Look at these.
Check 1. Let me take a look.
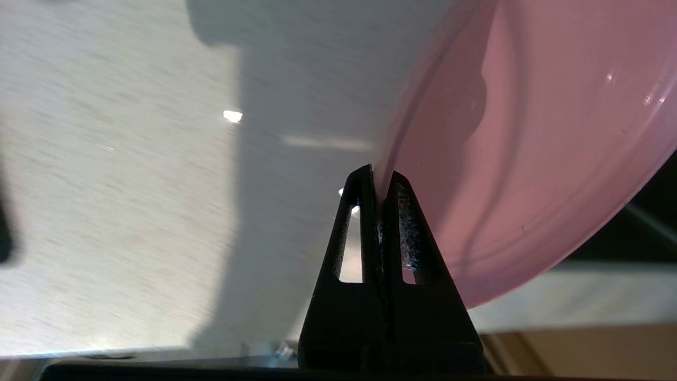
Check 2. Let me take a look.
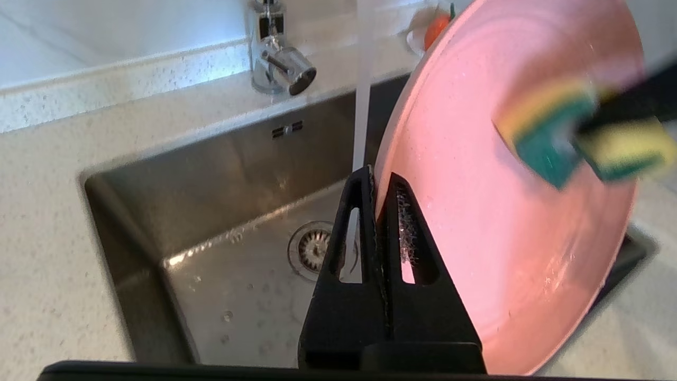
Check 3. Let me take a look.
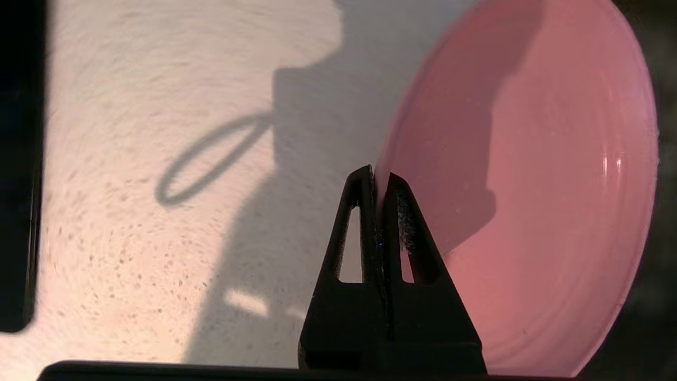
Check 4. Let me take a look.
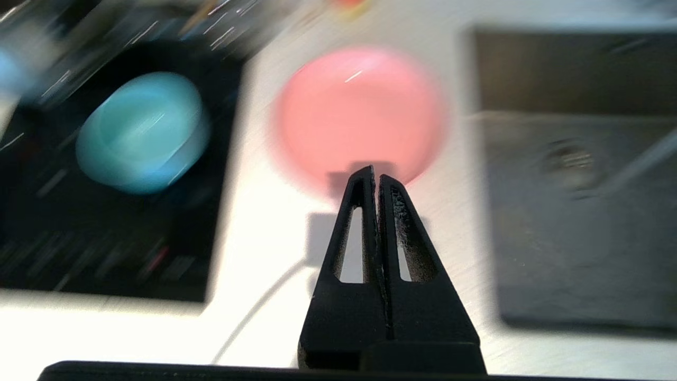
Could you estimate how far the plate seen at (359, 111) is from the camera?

0.430 m.

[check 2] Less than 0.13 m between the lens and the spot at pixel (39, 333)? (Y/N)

N.

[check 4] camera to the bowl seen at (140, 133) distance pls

0.380 m.

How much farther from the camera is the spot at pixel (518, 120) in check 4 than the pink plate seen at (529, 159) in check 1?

0.238 m.

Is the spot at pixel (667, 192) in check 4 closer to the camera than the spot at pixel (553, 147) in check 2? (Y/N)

N.

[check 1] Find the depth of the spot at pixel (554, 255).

0.205 m.

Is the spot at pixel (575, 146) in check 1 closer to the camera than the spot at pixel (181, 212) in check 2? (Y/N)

Y.

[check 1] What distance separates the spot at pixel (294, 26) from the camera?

0.180 m.

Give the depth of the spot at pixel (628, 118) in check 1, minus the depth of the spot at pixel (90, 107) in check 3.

-0.029 m.

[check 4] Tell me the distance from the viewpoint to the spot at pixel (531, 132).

0.416 m.

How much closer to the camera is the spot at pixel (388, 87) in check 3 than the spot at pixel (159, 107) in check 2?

0.204 m.

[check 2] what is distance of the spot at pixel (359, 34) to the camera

0.546 m.

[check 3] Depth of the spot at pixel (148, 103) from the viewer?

0.218 m.

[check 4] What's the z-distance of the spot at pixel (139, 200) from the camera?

0.402 m.

